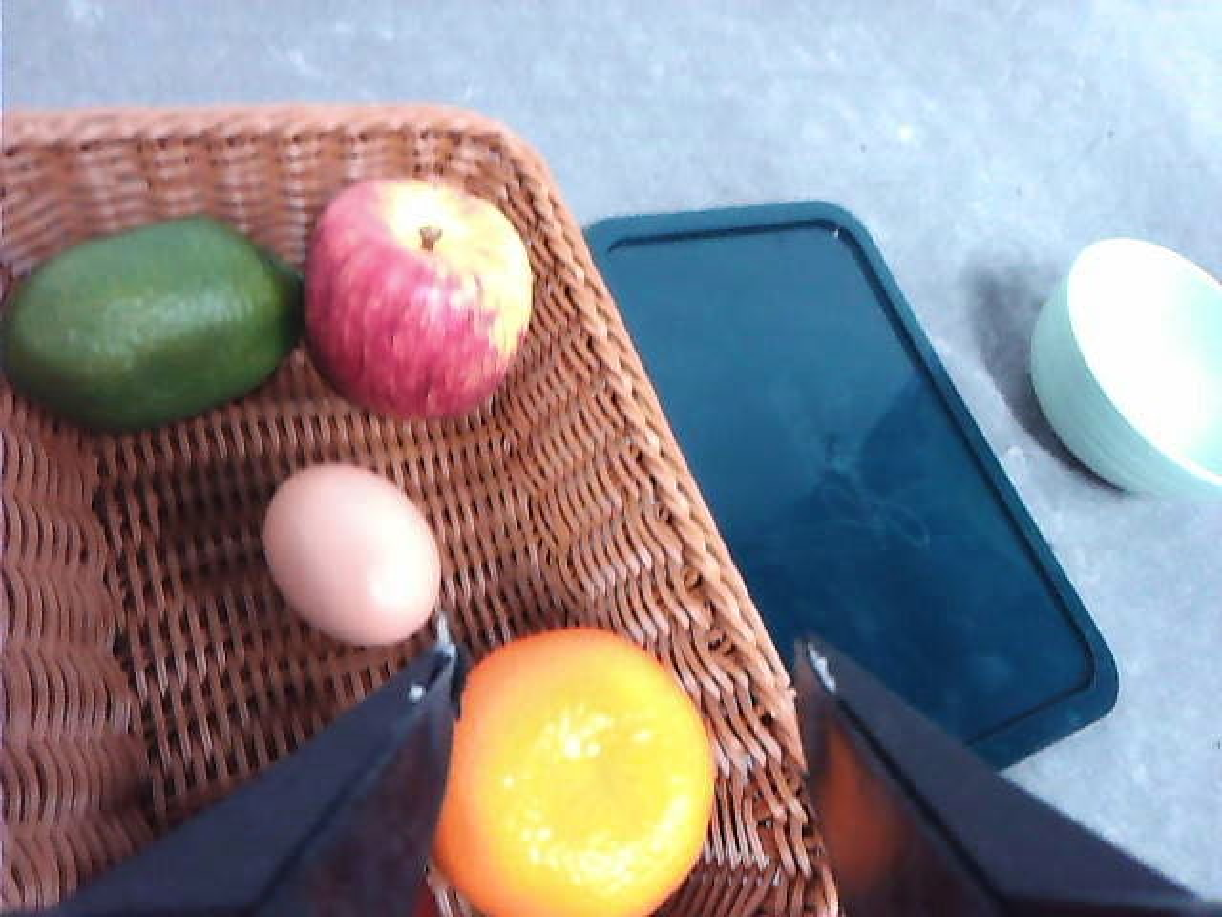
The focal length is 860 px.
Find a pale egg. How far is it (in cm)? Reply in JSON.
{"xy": [350, 549], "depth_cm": 24.2}
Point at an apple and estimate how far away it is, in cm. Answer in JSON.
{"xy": [417, 268], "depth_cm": 25.5}
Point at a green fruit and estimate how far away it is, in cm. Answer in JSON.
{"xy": [155, 323], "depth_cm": 24.0}
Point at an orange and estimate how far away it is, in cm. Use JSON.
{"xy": [579, 791], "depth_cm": 21.3}
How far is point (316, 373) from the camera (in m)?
0.304
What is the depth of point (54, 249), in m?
0.274
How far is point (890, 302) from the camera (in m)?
0.433
